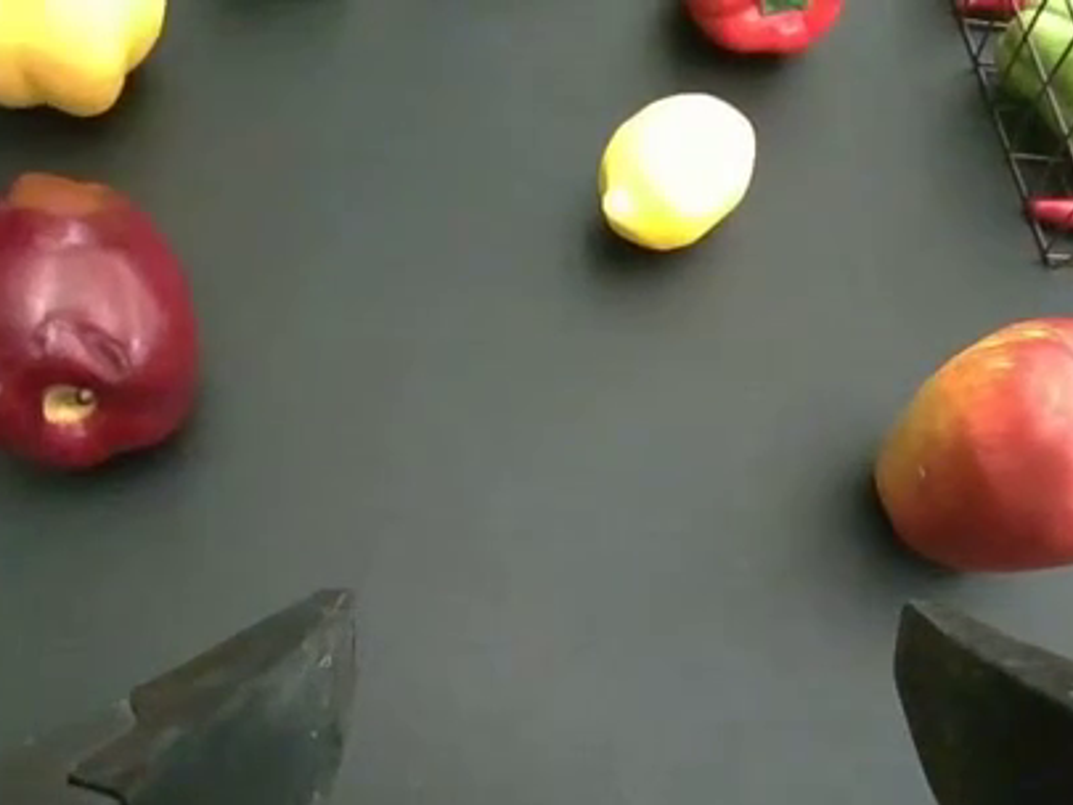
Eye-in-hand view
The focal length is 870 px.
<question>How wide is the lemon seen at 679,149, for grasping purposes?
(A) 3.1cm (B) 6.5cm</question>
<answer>B</answer>
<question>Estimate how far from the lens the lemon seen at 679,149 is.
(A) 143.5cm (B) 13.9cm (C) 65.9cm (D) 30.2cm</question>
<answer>D</answer>
